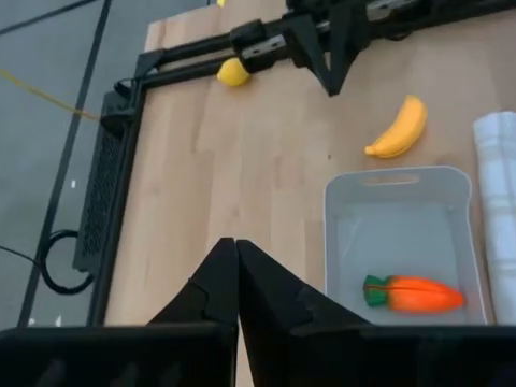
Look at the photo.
Any idea how wide the orange carrot is? Answer in centimeters. A rough figure will do.
roughly 4 cm
I'd like to know the distance between the small round yellow fruit at pixel (231,74) and the orange carrot at pixel (413,295). Answer in centimeters. A rough figure will do.
Roughly 42 cm.
